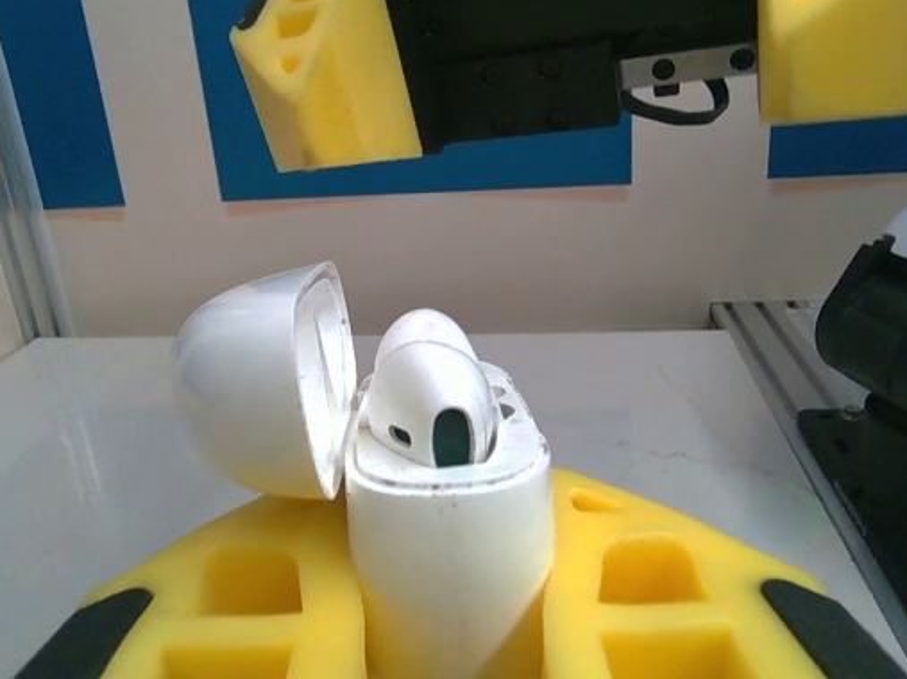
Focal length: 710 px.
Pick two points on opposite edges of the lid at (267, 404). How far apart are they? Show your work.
Actual size ≈ 2.2 cm
Endpoints: (258, 280), (274, 494)
Size in the image = √((274 - 258)² + (494 - 280)²) = 215 px
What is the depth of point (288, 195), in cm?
72.2
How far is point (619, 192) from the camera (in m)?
0.68
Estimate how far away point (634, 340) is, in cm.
63.4
